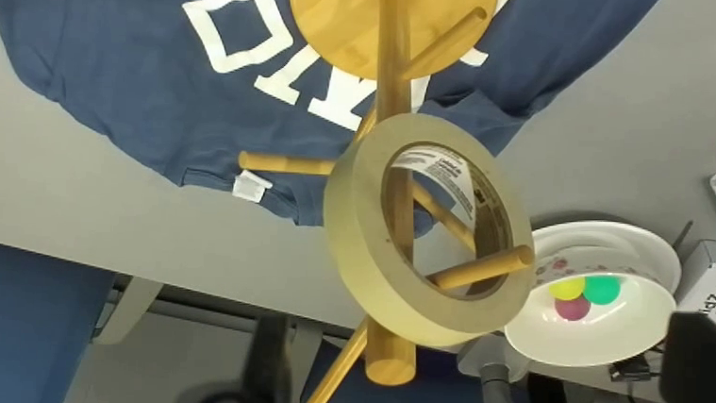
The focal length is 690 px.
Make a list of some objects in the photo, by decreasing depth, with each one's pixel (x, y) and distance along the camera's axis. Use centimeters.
1. white bowl: [637, 320]; 76.4 cm
2. masking tape roll: [386, 285]; 29.3 cm

